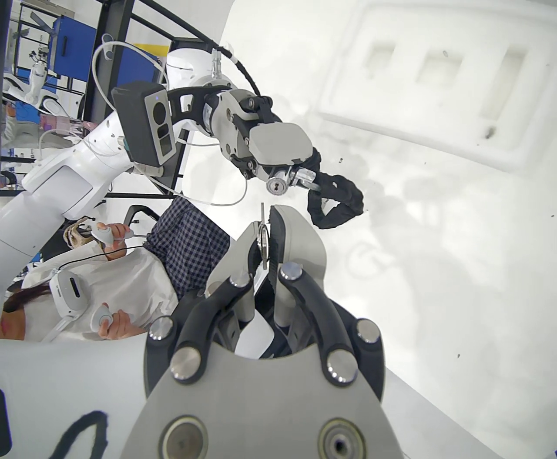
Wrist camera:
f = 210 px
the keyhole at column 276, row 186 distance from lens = 180 millimeters.
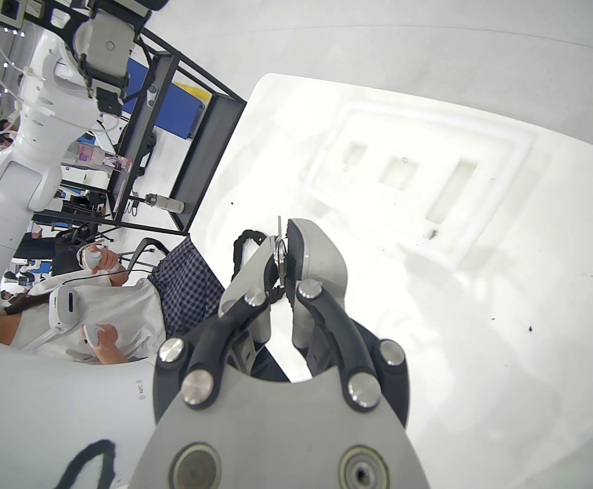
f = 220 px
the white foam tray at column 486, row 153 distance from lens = 293 millimeters.
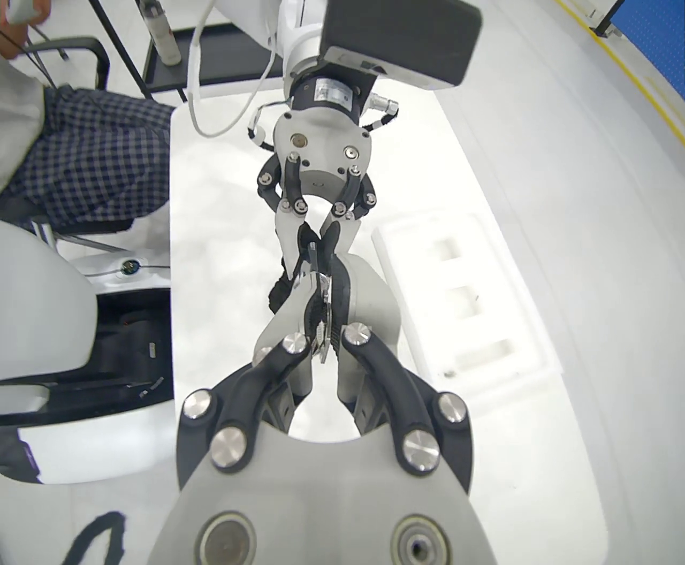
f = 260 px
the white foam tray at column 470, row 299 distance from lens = 412 millimeters.
